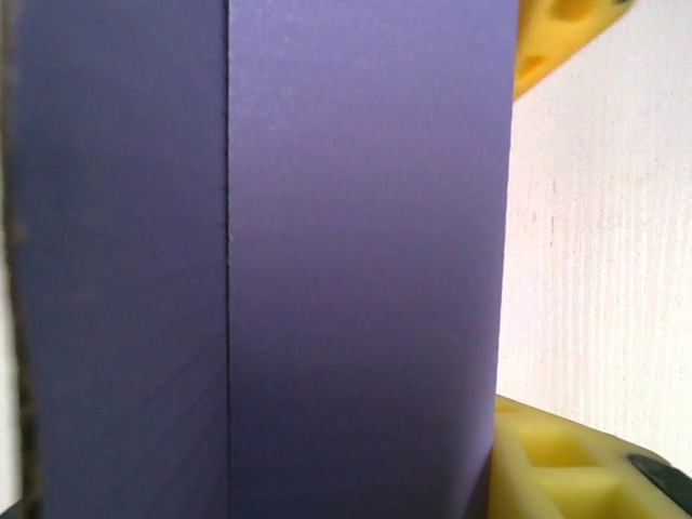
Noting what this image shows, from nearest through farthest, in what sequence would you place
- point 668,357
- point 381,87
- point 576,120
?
point 381,87 → point 668,357 → point 576,120

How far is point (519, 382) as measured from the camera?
8.06 inches

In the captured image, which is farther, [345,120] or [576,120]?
[576,120]

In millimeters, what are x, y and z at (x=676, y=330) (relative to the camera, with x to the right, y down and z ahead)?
(147, 31, 185)

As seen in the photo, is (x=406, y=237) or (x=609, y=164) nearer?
(x=406, y=237)

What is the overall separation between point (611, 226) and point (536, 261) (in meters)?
0.037

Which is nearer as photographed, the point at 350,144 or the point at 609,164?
the point at 350,144

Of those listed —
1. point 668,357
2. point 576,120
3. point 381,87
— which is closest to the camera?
point 381,87

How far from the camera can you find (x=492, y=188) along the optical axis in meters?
0.062

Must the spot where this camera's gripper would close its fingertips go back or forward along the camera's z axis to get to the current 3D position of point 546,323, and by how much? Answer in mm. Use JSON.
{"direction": "forward", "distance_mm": 112}

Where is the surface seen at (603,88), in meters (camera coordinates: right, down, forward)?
(0.134, -0.088, 0.215)

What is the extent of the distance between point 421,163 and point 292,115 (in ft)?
0.065

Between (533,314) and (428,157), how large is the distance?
0.173 meters

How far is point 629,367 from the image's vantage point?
189 mm

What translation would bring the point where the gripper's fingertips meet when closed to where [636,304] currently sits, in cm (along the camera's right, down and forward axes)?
(13.2, -1.4, 9.9)

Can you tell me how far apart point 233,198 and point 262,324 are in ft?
0.062

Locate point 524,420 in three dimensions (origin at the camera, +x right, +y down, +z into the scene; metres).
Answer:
(0.032, 0.028, 0.074)

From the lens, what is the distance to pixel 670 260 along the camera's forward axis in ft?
0.624

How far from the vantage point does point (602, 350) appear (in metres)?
0.194

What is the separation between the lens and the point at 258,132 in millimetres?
60

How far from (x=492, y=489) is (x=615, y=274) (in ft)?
0.581

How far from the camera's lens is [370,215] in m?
0.062

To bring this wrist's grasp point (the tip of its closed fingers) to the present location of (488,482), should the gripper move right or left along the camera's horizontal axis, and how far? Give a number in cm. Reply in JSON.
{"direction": "right", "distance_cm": 1.9}

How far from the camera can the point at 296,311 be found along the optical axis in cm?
6.2

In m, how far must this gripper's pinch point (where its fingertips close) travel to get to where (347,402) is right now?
0.032

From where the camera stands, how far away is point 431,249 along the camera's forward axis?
0.205ft

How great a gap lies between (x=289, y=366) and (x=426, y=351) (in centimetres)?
2.1
